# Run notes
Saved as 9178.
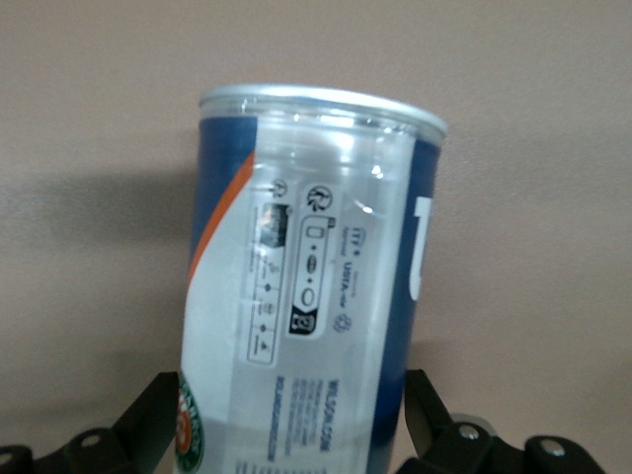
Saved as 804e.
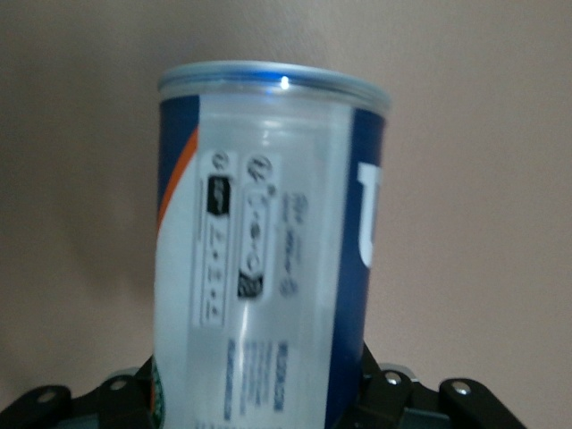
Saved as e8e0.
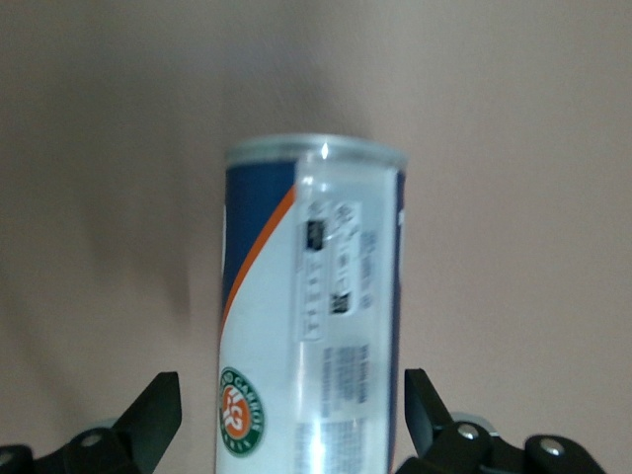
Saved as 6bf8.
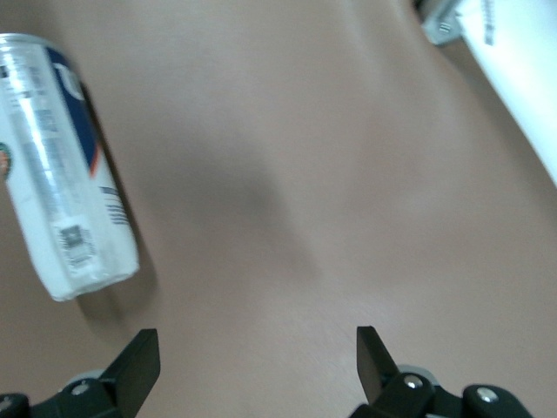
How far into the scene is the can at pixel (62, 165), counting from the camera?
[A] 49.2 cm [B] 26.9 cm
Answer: [B]
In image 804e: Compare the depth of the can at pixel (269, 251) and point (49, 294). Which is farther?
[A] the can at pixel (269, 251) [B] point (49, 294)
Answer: [B]
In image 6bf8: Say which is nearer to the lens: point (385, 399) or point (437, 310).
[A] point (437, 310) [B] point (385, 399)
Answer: [B]
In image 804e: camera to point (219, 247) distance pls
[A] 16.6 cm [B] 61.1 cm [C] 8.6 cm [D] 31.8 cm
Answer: [C]
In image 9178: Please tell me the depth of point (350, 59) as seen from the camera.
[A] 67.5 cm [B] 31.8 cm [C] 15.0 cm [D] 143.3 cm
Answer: [C]
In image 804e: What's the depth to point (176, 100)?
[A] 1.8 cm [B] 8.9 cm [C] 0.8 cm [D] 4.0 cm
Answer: [B]
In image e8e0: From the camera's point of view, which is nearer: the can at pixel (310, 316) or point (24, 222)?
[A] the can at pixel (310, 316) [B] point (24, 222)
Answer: [A]
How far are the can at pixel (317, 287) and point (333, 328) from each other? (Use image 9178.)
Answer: 1.2 cm
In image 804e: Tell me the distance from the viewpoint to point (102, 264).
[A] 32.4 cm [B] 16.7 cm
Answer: [B]
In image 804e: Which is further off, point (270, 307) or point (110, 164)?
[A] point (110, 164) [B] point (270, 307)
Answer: [A]
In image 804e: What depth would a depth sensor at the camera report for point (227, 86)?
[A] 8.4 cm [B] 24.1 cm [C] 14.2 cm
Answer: [A]
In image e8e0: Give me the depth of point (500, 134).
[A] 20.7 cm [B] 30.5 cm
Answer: [A]
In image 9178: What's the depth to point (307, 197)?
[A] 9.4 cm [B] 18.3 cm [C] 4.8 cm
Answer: [A]
